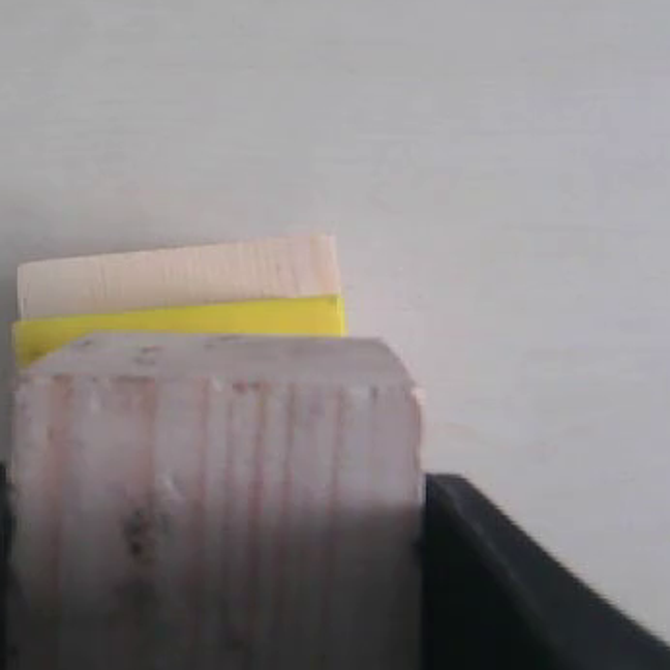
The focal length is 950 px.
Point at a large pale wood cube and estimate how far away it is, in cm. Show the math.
Position in the image: (219, 488)
Edges: (12, 561), (417, 567)
Size in the image = √((417 − 12)² + (567 − 561)²) = 405 px
Physical size ≈ 4.5 cm
Distance from the camera = focal length × physical size / size in the image = 950 × 4.5 / 405 = 10.6 cm
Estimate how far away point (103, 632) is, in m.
0.105
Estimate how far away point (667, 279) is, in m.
0.315
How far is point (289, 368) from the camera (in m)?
0.114
